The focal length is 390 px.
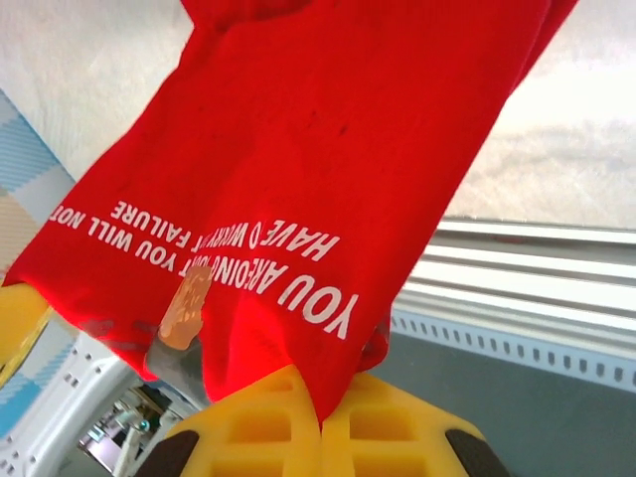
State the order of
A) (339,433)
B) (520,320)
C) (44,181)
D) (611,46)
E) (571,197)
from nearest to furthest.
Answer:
(339,433) < (611,46) < (571,197) < (520,320) < (44,181)

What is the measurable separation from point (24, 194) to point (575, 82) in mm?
737

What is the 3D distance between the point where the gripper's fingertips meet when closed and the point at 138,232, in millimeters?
137

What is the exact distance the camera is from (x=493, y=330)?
33.4cm

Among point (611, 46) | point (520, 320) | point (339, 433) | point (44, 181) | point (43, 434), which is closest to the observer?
point (339, 433)

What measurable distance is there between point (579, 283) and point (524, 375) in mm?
136

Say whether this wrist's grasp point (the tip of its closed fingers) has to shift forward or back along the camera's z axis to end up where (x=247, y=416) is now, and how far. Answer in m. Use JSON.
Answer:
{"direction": "back", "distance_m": 0.022}

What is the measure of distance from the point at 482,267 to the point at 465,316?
67 millimetres

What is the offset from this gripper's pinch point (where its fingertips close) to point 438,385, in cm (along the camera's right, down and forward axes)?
(14.2, 13.1, 35.3)

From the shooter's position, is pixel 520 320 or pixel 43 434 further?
pixel 43 434

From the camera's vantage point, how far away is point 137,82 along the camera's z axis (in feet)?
1.20

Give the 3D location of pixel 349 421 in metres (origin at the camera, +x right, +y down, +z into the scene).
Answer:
(0.006, 0.031, 0.066)

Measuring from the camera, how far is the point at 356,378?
8.3 centimetres

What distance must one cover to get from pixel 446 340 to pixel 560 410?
0.12 m

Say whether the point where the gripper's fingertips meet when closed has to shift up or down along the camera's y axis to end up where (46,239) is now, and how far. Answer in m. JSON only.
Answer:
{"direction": "up", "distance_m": 0.035}

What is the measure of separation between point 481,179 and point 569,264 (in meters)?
0.08

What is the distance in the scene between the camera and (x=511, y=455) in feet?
1.52

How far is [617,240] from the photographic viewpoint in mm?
224

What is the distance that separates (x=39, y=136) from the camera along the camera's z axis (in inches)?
24.95

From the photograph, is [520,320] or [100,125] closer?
[520,320]

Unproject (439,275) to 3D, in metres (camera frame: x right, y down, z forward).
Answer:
(0.105, 0.030, 0.325)

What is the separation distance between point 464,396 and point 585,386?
0.14 meters

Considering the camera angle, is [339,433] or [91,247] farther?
[91,247]

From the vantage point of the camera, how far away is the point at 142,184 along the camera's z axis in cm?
20.3

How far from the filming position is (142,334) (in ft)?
0.55

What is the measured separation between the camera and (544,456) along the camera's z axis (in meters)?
0.43

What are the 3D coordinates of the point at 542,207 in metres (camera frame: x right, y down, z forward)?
(0.139, -0.020, 0.236)
